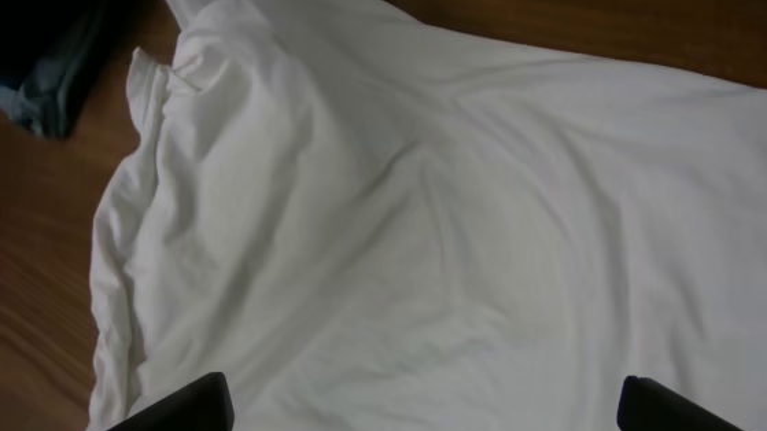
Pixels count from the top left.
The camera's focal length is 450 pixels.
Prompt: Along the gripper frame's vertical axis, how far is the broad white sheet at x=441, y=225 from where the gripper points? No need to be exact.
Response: 3 inches down

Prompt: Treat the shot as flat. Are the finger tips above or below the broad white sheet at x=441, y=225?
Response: below

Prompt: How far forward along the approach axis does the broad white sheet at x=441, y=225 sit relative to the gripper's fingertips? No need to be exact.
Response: roughly 10 inches

